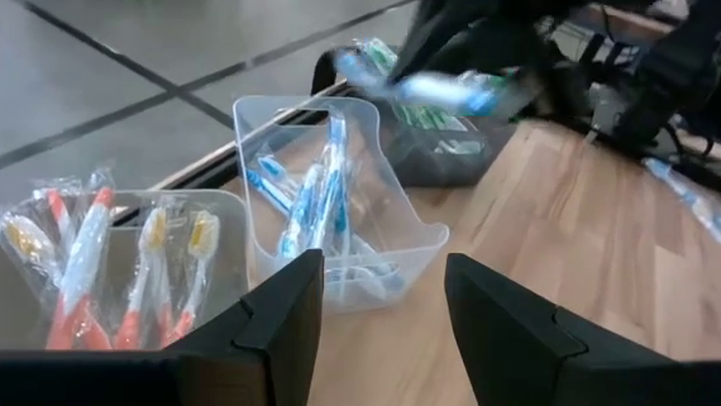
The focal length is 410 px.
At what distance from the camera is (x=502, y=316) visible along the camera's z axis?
74 millimetres

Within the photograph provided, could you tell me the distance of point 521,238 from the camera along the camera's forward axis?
432 mm

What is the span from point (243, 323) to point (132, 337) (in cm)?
19.4

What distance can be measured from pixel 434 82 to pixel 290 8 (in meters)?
3.398

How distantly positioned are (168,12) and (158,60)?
734 millimetres

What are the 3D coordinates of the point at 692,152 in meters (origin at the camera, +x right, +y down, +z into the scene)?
(0.493, -0.075, 0.617)

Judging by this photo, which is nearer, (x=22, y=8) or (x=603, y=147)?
(x=603, y=147)

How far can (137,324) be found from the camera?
0.225 meters

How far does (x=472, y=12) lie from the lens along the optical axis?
224 mm

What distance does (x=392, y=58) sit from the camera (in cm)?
48.0

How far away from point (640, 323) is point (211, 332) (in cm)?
43.2

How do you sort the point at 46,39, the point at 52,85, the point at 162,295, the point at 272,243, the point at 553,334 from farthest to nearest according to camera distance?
1. the point at 46,39
2. the point at 52,85
3. the point at 272,243
4. the point at 162,295
5. the point at 553,334

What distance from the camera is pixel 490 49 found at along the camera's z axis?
23.4cm

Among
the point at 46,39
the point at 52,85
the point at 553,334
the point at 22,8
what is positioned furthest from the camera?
the point at 22,8

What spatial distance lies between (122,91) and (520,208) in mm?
2089

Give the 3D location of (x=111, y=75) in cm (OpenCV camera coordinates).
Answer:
(-127.5, -65.5, 205.3)

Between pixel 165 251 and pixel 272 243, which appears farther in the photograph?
pixel 272 243

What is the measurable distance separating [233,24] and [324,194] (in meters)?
2.879

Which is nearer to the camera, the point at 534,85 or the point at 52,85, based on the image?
the point at 534,85

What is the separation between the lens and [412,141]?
1.421 ft

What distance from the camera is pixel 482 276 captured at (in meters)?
0.088

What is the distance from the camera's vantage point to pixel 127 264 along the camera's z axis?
0.234m

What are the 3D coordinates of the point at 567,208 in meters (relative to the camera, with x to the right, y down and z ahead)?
(0.245, 0.006, 0.490)
